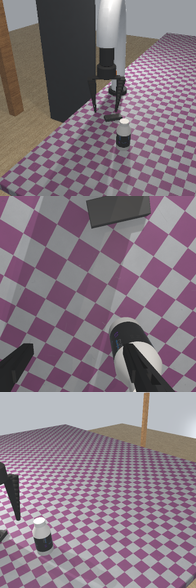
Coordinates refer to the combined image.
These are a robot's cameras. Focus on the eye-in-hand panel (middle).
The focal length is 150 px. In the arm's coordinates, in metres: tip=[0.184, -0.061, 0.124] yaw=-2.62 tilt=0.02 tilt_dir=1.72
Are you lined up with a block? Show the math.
Block: at (117, 209)
Spot straight below the gripper: (86, 300)
Error right in the image ≈ 0.036 m
Error up in the image ≈ 0.111 m
Image right, in the arm's axes = (cos(yaw), sin(yaw)) = (cos(-2.62), sin(-2.62)) = (-0.867, -0.498)
Image up, in the arm's axes = (-sin(yaw), cos(yaw)) = (0.498, -0.867)
Move = error right * image right + error up * image up = 0.036 * (-0.867, -0.498) + 0.111 * (0.498, -0.867) = (0.024, -0.114) m
New position = tip + move = (0.184, -0.061) + (0.024, -0.114) = (0.208, -0.175) m
Distance to move = sqrt(0.024^2 + (-0.114)^2) = 0.116 m
Lined up (within 0.02 m)? 0.116 >= 0.02, so no
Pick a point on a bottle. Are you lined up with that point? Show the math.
Bottle: at (136, 336)
Spot straight below the gripper: (86, 300)
Error right in the image ≈ 0.058 m
Error up in the image ≈ -0.025 m
Image right, in the arm's axes = (cos(yaw), sin(yaw)) = (cos(-2.62), sin(-2.62)) = (-0.867, -0.498)
Image up, in the arm's axes = (-sin(yaw), cos(yaw)) = (0.498, -0.867)
Move = error right * image right + error up * image up = 0.058 * (-0.867, -0.498) + (-0.025) * (0.498, -0.867) = (-0.063, -0.007) m
New position = tip + move = (0.184, -0.061) + (-0.063, -0.007) = (0.121, -0.068) m
Distance to move = sqrt((-0.063)^2 + (-0.007)^2) = 0.063 m
Lined up (within 0.02 m)? 0.063 >= 0.02, so no
